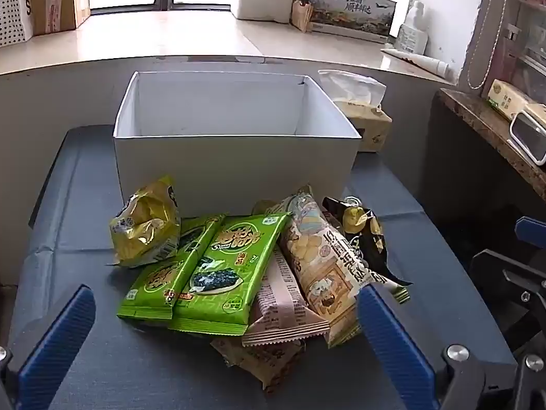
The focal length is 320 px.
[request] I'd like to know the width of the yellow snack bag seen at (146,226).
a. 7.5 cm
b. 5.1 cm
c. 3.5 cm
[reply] a
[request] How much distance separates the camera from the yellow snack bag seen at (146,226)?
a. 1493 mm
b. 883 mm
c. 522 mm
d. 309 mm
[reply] d
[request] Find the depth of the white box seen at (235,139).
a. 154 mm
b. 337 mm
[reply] b
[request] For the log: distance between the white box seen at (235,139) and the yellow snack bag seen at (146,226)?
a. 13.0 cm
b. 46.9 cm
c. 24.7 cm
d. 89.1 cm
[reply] a
